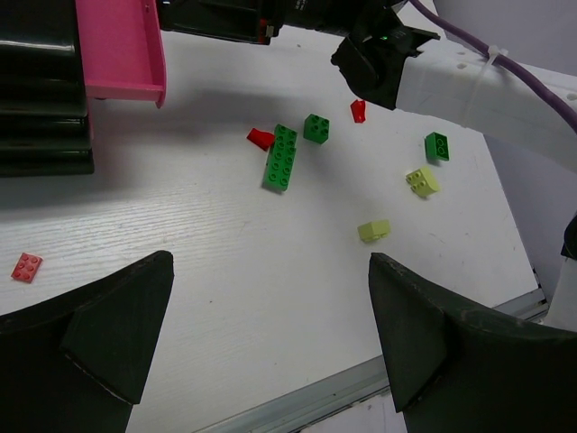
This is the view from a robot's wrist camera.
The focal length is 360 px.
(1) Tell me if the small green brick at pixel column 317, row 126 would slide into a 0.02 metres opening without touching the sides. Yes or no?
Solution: no
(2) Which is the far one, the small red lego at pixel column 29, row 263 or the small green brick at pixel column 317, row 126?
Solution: I think the small green brick.
